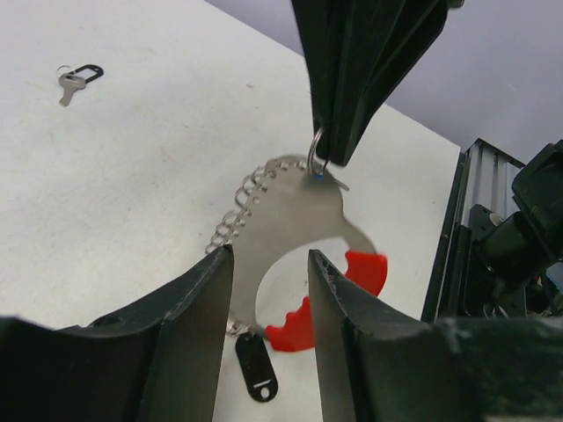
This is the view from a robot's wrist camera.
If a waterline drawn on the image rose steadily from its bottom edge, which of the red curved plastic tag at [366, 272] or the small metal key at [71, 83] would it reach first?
The red curved plastic tag
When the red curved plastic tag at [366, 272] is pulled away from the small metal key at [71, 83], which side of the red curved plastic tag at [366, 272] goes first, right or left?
Right
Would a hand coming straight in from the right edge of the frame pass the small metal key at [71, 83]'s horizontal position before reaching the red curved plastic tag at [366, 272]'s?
No
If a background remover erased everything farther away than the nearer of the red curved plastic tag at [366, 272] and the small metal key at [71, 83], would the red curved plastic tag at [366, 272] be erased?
No
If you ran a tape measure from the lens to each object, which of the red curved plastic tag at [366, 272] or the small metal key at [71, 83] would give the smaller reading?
The red curved plastic tag
